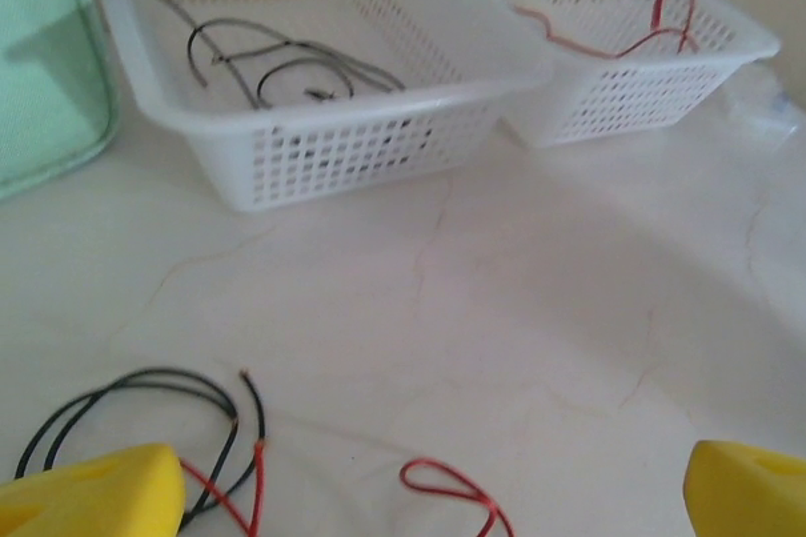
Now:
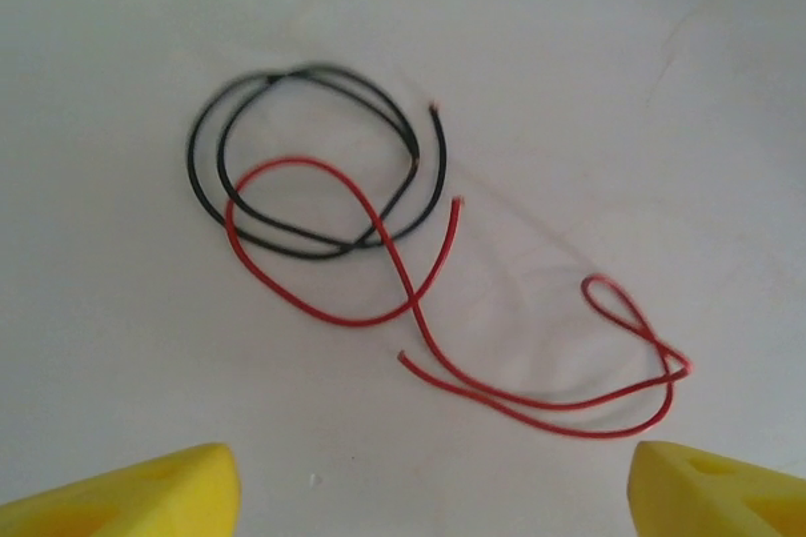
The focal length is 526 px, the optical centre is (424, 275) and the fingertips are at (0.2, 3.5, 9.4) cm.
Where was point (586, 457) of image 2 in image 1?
out of view
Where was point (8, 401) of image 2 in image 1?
out of view
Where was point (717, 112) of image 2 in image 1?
[471, 301]
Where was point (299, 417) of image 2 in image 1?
out of view
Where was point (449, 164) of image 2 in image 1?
[266, 413]
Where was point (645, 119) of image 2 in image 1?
[418, 324]
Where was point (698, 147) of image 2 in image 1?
[466, 330]
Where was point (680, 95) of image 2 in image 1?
[438, 299]
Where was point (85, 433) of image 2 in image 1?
out of view
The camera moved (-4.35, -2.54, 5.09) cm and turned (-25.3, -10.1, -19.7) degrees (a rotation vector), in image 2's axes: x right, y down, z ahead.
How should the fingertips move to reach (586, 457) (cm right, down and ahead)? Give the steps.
Same point in image 1: out of view, so can't triangulate
Estimated depth: about 22.2 cm
Right of the camera = (x - centre x) * depth / focal length = (586 - 424) * 22.2 / 526 = 6.8 cm
Down from the camera = (y - centre y) * depth / focal length = (457 - 275) * 22.2 / 526 = 7.7 cm
From the fingertips = (right, down, depth) - fingertips = (6.8, 7.7, 22.2) - (0.2, 3.5, 9.4) = (6.6, 4.2, 12.8) cm
Between the fingers? no
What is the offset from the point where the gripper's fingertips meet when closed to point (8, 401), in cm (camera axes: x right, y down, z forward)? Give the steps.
Same point in image 1: out of view, so can't triangulate
Estimated depth: about 19.3 cm
Right of the camera: about -15.5 cm
Down from the camera: about 4.7 cm
From the fingertips = (right, down, depth) - fingertips = (-15.5, 4.7, 19.3) - (0.2, 3.5, 9.4) = (-15.7, 1.2, 9.9) cm
Between the fingers? no
